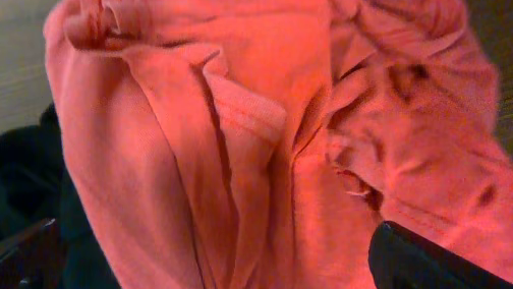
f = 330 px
> To get to the black garment at 17,189, must the crumpled red-orange shirt at 271,107 move right or left in the picture?
left
> In image coordinates, must the black garment at 17,189 move up or down to reach the crumpled red-orange shirt at 271,107?
up
